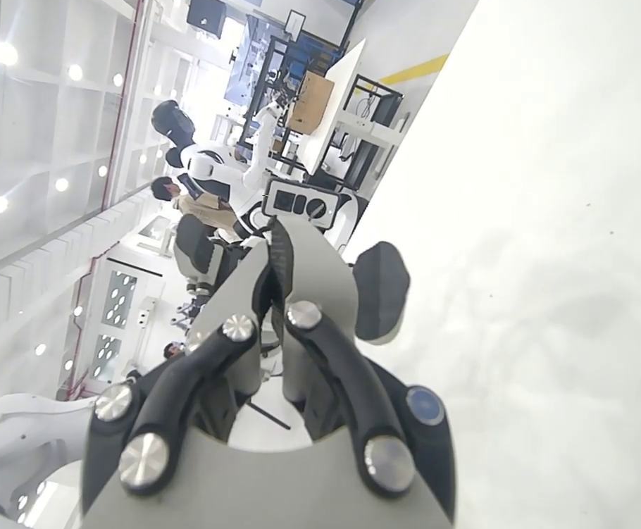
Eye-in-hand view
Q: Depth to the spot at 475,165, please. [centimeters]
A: 37.0 cm
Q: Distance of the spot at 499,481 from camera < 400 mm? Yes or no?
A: Yes
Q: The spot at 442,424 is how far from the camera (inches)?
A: 2.9 in
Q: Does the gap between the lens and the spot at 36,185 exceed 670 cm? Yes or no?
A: No
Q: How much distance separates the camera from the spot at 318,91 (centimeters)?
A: 160.3 cm
